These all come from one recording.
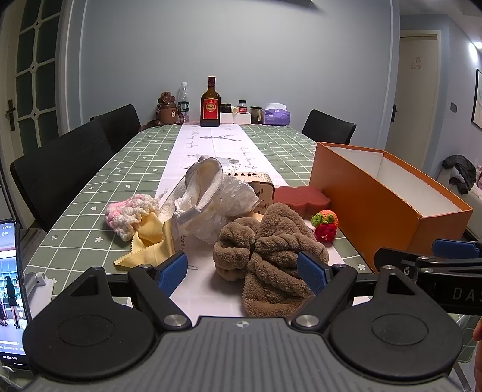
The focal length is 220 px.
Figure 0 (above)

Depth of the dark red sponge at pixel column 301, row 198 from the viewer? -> 39.8 centimeters
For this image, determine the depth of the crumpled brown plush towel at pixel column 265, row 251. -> 23.6 centimeters
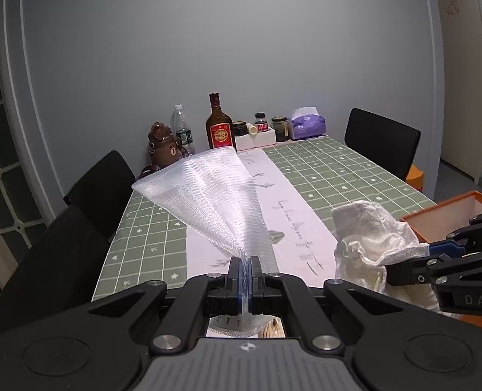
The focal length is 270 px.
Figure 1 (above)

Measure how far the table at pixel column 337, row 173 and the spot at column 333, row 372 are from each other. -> 77.4 centimeters
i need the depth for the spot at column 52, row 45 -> 81.6 centimeters
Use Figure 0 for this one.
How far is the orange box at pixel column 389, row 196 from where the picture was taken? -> 25.6 centimeters
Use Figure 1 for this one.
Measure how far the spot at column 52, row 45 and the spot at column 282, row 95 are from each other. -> 104.6 centimeters
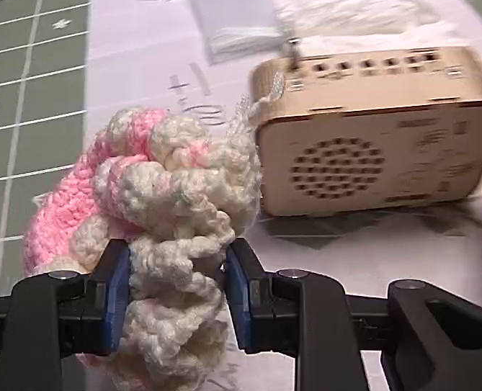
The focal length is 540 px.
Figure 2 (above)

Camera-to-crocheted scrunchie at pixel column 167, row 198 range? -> 14.1 centimeters
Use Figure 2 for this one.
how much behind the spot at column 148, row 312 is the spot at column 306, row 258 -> 11.6 centimeters
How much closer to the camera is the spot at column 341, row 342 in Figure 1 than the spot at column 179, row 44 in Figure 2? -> 31.8 centimeters
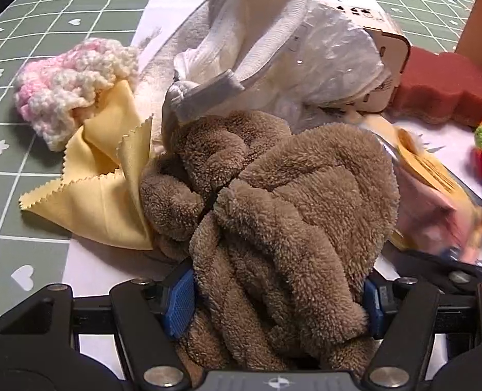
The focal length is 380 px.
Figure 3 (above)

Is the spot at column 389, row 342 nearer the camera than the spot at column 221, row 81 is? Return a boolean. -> True
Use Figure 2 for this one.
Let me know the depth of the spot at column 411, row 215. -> 26.8 centimeters
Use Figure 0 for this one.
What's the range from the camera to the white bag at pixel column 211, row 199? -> 26.5 centimeters
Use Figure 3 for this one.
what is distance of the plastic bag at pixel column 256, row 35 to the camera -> 17.1 centimeters
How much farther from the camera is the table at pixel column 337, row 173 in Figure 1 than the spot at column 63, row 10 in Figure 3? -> 39.8 centimeters
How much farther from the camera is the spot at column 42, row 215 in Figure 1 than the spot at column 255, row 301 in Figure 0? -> 97.6 centimeters
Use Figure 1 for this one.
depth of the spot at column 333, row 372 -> 4.7 centimeters
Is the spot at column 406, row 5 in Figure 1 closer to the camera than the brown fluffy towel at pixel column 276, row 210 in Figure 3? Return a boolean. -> False
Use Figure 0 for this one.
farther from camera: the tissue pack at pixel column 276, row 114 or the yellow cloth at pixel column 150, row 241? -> The tissue pack
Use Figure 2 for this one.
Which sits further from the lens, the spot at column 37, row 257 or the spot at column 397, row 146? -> The spot at column 397, row 146
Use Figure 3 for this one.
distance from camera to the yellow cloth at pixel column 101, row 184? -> 18.3 centimeters
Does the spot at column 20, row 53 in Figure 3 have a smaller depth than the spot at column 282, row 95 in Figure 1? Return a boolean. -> True
